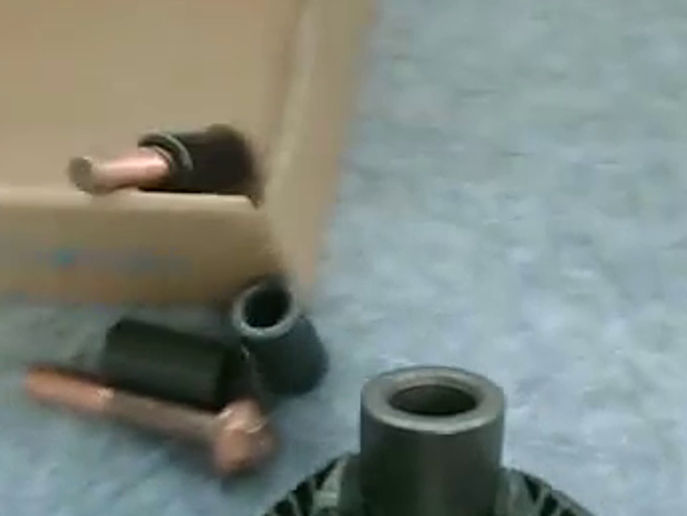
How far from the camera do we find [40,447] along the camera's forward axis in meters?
0.26

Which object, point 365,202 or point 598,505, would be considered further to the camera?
point 365,202

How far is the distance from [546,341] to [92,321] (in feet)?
0.43

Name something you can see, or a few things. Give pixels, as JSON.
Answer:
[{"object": "black sleeve", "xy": [433, 415]}]

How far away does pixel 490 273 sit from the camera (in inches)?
9.99

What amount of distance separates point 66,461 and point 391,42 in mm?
166

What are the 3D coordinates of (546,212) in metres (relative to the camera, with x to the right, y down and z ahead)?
(0.060, -0.014, 0.261)

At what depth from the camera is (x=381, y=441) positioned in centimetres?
11.0

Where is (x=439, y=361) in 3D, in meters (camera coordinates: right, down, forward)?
(0.026, 0.028, 0.243)

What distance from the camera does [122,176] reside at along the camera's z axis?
0.757 ft

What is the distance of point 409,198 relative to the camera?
274 millimetres

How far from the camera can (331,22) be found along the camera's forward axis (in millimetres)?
265

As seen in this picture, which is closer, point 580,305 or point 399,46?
point 580,305

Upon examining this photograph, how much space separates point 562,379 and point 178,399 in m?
0.10

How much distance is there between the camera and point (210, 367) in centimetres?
23.8

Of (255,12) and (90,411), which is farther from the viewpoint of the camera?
(255,12)

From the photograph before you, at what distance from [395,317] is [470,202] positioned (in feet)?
0.14

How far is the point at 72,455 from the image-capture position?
0.828ft
